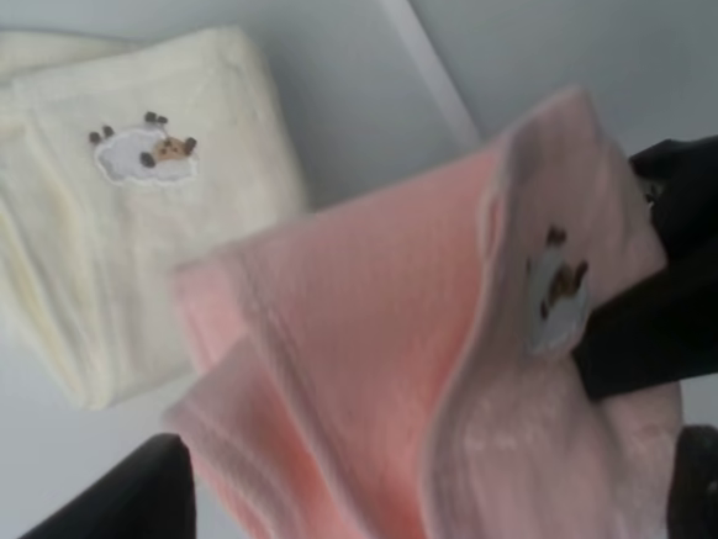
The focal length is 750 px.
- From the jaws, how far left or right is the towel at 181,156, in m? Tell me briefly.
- Approximately 0.083 m left.
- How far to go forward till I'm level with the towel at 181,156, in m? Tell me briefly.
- Close to 0.168 m.
